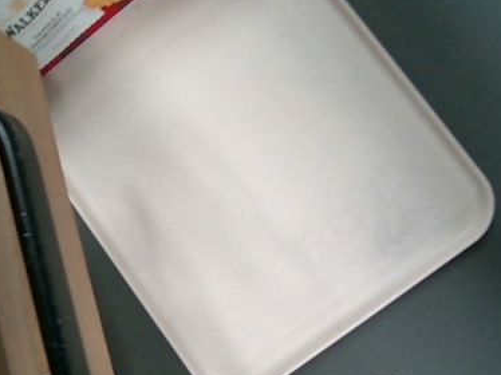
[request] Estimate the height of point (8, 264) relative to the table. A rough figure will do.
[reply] 23 cm
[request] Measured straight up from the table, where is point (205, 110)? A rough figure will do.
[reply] 0 cm
